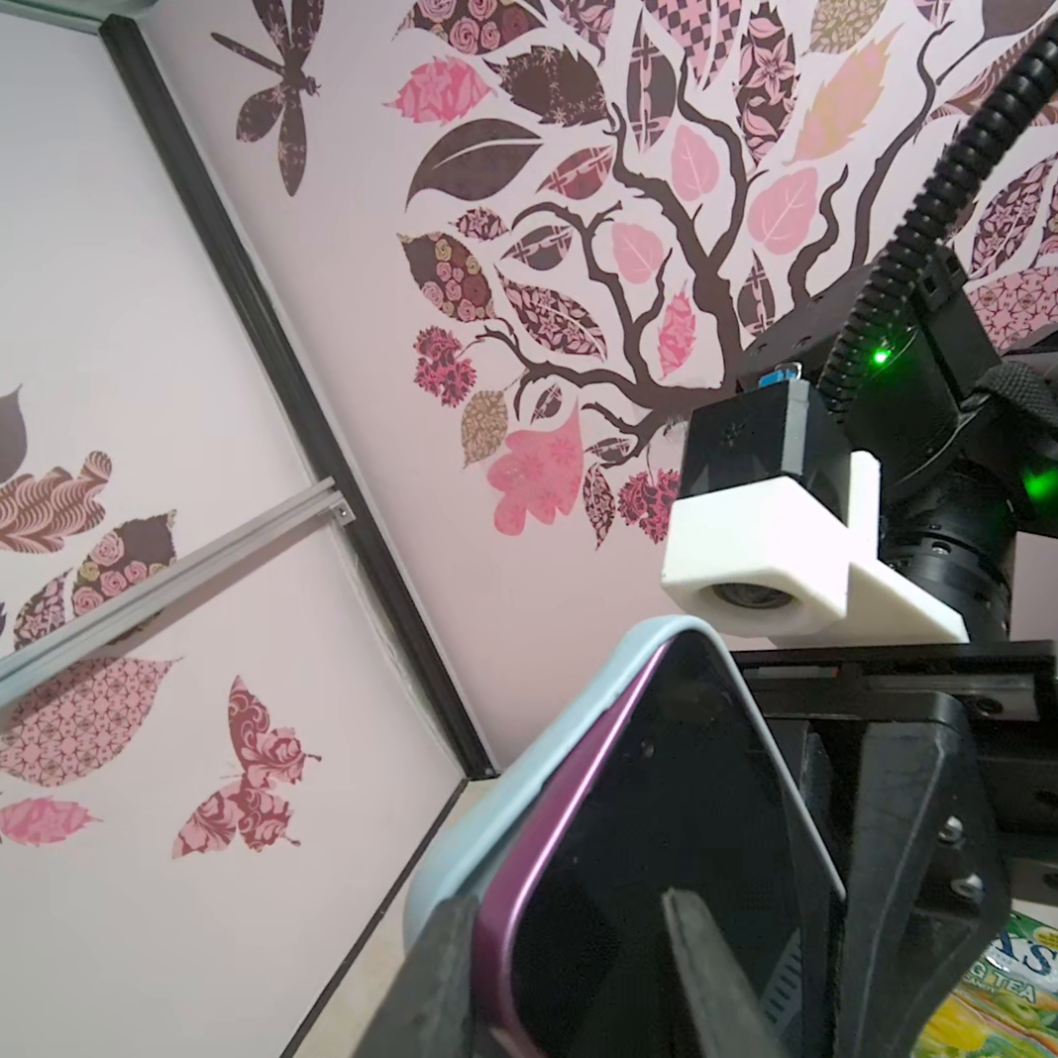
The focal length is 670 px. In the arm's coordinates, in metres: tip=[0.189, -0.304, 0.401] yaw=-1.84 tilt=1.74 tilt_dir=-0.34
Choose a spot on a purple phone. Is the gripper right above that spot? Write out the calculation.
Purple phone: pixel (668, 802)
Spot straight below the gripper: (557, 943)
Gap right in the image ≈ 0.020 m
Gap up in the image ≈ 0.021 m
Image right, in the arm's axes = (cos(yaw), sin(yaw)) = (cos(-1.84), sin(-1.84)) = (-0.266, -0.964)
Image up, in the arm's axes = (-sin(yaw), cos(yaw)) = (0.964, -0.266)
Move = gap right × image right + gap up × image up = 0.020 × (-0.266, -0.964) + 0.021 × (0.964, -0.266) = (0.015, -0.025) m
Target = tip + move = (0.189, -0.304) + (0.015, -0.025) = (0.204, -0.329) m
Distance to move = √(0.015² + (-0.025)²) = 0.029 m
Lined up (within 0.02 m)? 0.029 ≥ 0.02, so no
